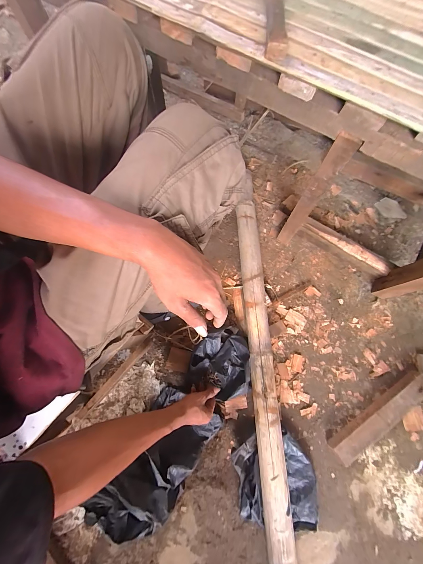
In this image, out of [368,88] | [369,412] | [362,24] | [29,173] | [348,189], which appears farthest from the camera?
[348,189]

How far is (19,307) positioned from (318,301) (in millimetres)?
692

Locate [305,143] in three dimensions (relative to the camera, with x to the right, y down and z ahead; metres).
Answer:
(0.351, -0.518, 0.843)

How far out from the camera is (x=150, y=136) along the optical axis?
28.3cm

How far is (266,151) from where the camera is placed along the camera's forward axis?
0.86 metres

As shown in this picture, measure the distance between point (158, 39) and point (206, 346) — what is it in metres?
0.64

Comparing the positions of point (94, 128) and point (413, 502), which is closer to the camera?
point (94, 128)

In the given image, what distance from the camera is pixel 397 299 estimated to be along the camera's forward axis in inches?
27.07

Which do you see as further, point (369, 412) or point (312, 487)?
point (369, 412)

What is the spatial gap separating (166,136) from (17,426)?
0.42 meters

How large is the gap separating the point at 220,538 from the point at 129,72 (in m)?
0.94

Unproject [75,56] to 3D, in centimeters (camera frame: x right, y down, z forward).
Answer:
(-17.3, -28.7, 28.7)

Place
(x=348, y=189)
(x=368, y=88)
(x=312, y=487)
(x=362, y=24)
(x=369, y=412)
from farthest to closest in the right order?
(x=348, y=189), (x=369, y=412), (x=312, y=487), (x=362, y=24), (x=368, y=88)

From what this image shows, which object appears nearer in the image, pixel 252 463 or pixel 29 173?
pixel 29 173

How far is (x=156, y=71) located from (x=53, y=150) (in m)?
0.31

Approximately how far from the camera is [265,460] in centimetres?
52.3

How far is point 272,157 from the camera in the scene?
842 mm

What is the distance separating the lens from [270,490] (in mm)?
511

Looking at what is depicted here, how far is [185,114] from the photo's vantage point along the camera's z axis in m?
0.29

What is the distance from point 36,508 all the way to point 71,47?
528mm

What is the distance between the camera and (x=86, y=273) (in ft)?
0.89

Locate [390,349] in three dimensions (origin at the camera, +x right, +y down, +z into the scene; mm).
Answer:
(513, 194, 647)

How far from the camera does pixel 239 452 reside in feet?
1.76
